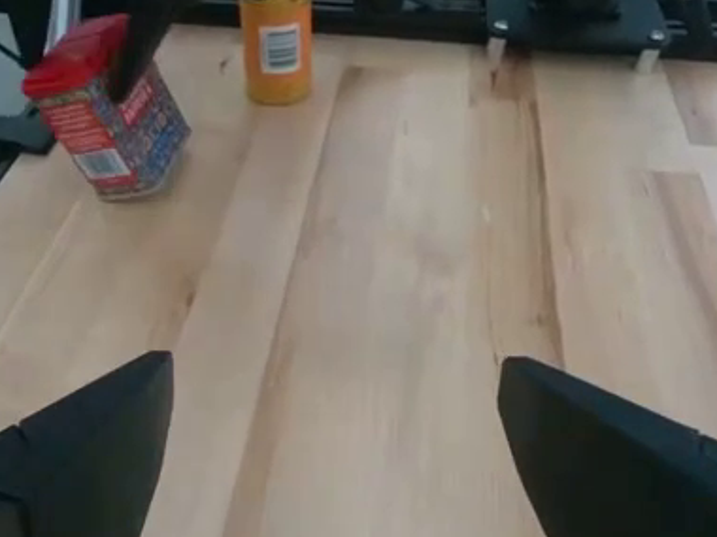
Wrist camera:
* **farther one between point (36, 398) and the yellow bottle at (280, 38):** the yellow bottle at (280, 38)
* **range to point (678, 528):** 6.8 centimeters
* **camera range to point (123, 219):** 34.7 centimeters
* **depth of point (85, 140):** 31.6 centimeters
* **point (331, 147) z-depth:** 39.6 centimeters
* **point (646, 223) camera range:** 36.5 centimeters
